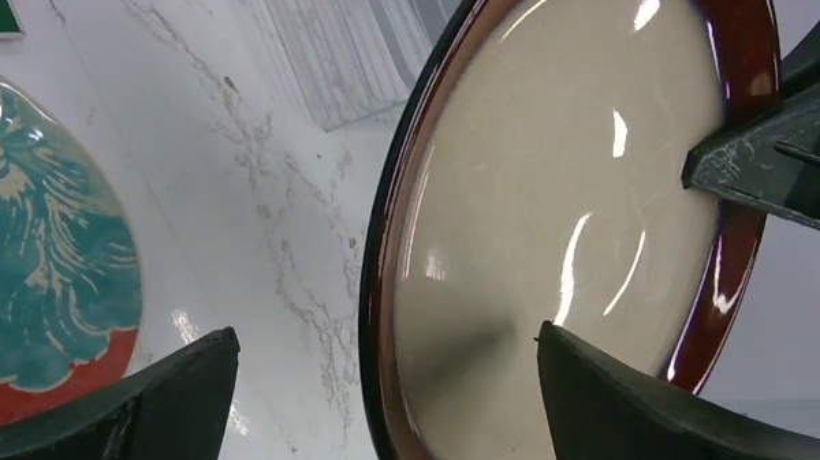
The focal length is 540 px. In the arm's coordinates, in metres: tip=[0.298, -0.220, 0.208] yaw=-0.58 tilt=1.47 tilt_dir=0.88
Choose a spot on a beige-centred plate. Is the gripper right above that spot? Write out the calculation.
Beige-centred plate: pixel (561, 230)
Spot straight below the gripper: (384, 339)
Error right in the image ≈ 0.040 m
Error up in the image ≈ 0.039 m
Image right, in the arm's axes = (cos(yaw), sin(yaw)) = (cos(-0.58), sin(-0.58)) = (0.836, -0.548)
Image up, in the arm's axes = (-sin(yaw), cos(yaw)) = (0.548, 0.836)
Move = error right · image right + error up · image up = 0.040 · (0.836, -0.548) + 0.039 · (0.548, 0.836) = (0.055, 0.011) m
Goal = tip + move = (0.298, -0.220) + (0.055, 0.011) = (0.353, -0.209) m
Distance to move = √(0.055² + 0.011²) = 0.056 m
Lined up (within 0.02 m)? 0.056 ≥ 0.02, so no
